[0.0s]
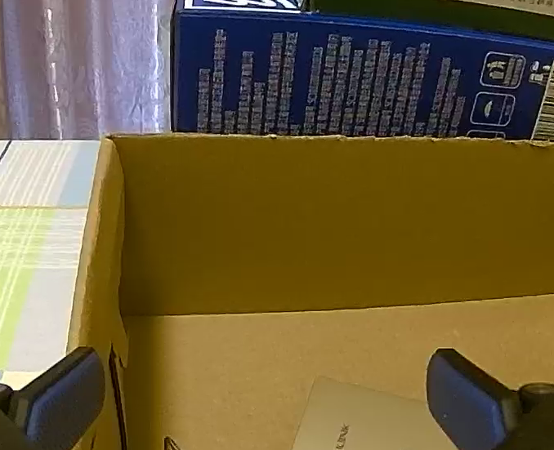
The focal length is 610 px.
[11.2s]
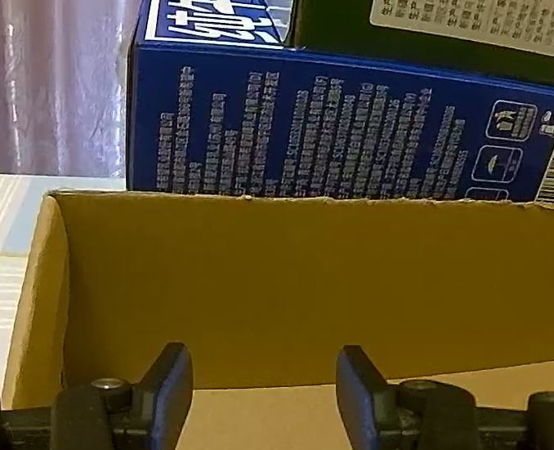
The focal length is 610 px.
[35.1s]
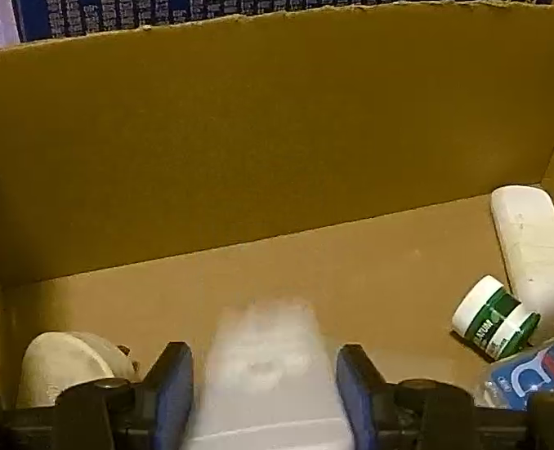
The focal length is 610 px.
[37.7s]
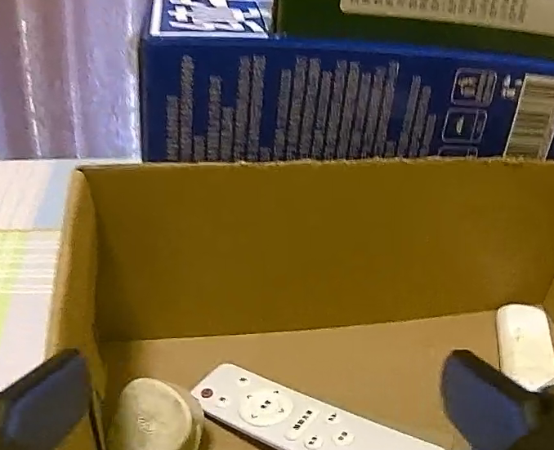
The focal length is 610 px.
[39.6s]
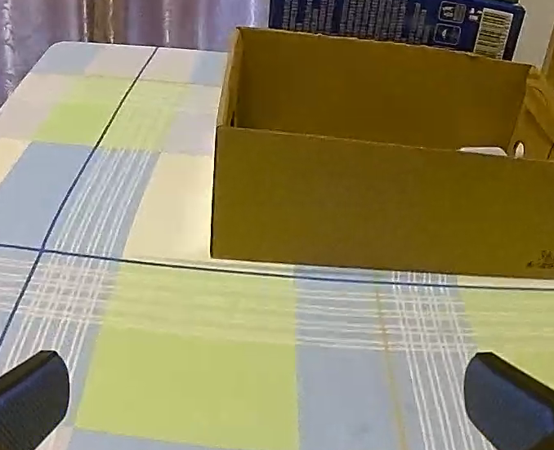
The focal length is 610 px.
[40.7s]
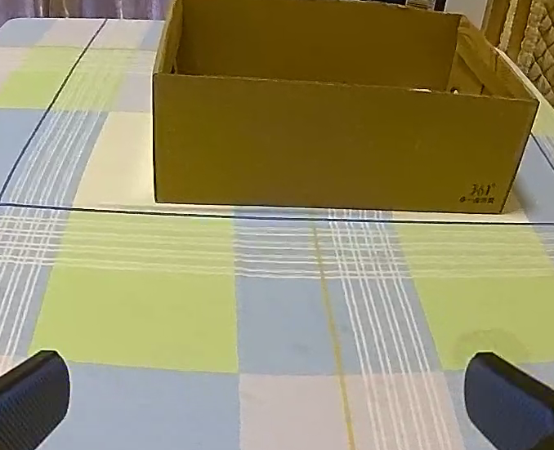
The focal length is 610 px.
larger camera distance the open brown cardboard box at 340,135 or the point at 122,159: point at 122,159
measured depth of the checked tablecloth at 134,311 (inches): 17
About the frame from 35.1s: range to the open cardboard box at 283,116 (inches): 11
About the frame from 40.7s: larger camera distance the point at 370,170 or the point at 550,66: point at 550,66
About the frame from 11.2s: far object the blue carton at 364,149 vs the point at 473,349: point at 473,349
